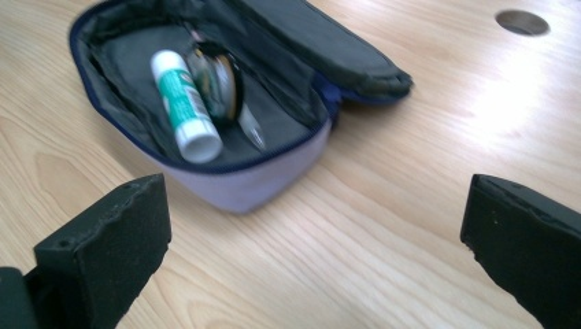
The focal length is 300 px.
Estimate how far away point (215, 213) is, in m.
0.182
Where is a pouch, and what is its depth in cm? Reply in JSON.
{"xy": [308, 65], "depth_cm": 22.1}
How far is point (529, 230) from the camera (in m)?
0.066
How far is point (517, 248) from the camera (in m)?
0.069
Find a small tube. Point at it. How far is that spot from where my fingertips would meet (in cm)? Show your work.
Where the fingertips would meet: pixel (313, 187), depth ≈ 11.2 cm
Small tube: pixel (199, 140), depth ≈ 18.4 cm
Ahead = object depth - fingertip depth = 18.4 - 11.2 = 7.2 cm
Right of the fingertips ≈ -6.5 cm
Down from the fingertips ≈ -2.4 cm
Distance = √(ahead² + right² + down²) = √(7.2² + (-6.5)² + (-2.4)²) = 10.0 cm
